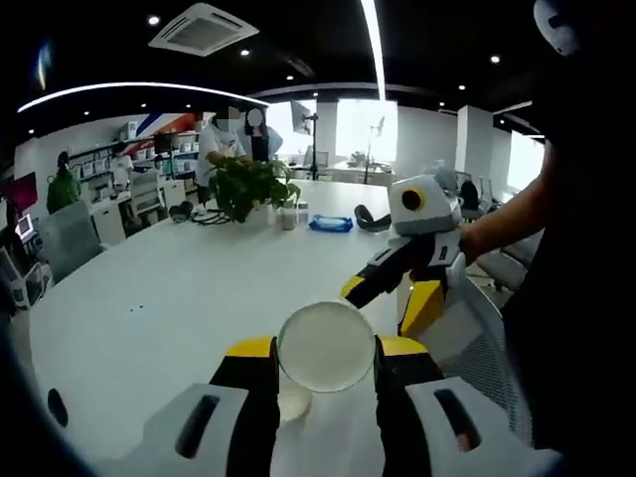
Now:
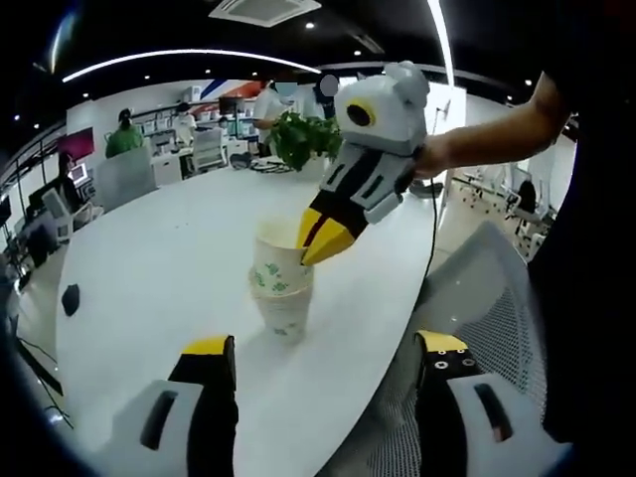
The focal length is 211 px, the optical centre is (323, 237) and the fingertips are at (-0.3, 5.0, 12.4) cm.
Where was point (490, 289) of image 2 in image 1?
[467, 334]
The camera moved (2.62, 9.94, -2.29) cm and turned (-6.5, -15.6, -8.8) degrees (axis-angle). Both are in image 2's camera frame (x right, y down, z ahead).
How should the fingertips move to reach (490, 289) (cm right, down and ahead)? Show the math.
In image 1: (467, 334)
Lens distortion: too large to triangulate
Estimated depth ≈ 22.6 cm
Right of the camera ≈ 24.1 cm
Down from the camera ≈ 7.5 cm
Offset = (right, down, depth) - fingertips = (24.1, 7.5, 22.6) - (-0.3, 5.0, 12.4) = (24.4, 2.5, 10.2) cm
Between the fingers? no
